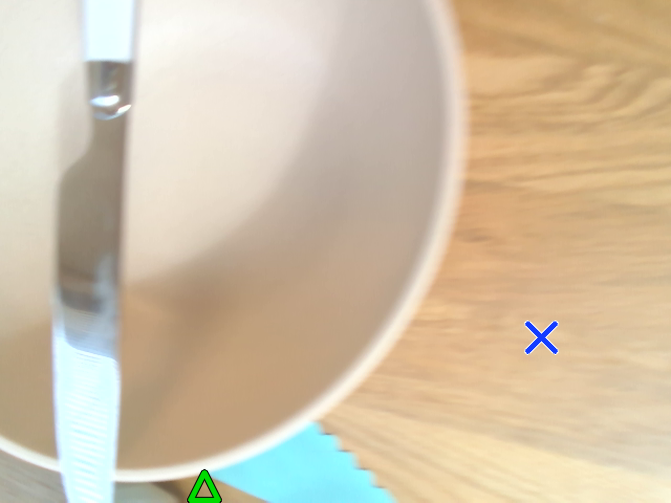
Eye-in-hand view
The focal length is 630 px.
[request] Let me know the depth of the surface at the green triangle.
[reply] 0.240 m
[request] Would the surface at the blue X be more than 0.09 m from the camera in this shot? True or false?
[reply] true
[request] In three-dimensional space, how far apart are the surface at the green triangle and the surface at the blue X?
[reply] 0.135 m
